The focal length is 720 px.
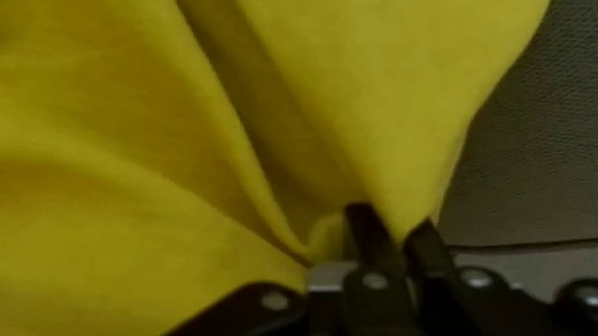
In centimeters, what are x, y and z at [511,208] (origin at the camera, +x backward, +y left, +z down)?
(-45.3, -13.1, 2.5)

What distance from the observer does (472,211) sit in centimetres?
47.2

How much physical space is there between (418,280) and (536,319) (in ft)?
0.09

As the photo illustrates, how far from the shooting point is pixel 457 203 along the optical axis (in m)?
0.47

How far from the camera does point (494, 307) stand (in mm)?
120

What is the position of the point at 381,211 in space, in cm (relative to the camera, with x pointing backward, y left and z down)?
(-15.6, -1.8, 0.9)

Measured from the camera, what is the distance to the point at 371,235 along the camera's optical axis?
152mm

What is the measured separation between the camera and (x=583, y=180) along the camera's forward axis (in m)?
0.41

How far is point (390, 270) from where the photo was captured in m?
0.14

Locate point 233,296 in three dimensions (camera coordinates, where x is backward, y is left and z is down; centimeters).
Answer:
(-12.2, 1.1, 2.2)

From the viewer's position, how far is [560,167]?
0.41 meters

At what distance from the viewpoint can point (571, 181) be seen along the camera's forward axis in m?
0.41

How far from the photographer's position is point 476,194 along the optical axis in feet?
1.50
